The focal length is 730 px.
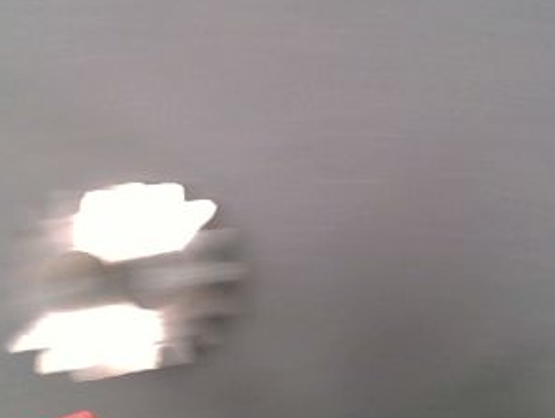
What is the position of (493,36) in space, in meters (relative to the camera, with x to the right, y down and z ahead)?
(0.050, -0.040, 0.168)

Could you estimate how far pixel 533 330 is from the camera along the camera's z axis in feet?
0.555

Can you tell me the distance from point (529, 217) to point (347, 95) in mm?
52

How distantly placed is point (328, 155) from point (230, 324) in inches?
1.82

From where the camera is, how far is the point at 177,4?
6.73 inches

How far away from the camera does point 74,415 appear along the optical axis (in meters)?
0.174

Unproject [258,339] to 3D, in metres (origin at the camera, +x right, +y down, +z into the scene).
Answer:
(-0.004, 0.031, 0.172)

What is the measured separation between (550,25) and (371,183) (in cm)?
5.5

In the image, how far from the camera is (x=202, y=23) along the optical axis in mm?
171

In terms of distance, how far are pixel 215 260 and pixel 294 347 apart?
29mm

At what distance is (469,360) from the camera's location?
0.170m

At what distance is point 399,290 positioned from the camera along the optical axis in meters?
0.170

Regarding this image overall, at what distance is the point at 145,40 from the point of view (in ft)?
0.563

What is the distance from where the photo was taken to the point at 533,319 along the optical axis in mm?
169

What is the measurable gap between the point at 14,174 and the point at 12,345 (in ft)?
0.136

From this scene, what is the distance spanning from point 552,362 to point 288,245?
0.069 metres

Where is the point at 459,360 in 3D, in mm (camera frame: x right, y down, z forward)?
(44, 36, 170)

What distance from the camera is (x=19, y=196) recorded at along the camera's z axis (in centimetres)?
17.4
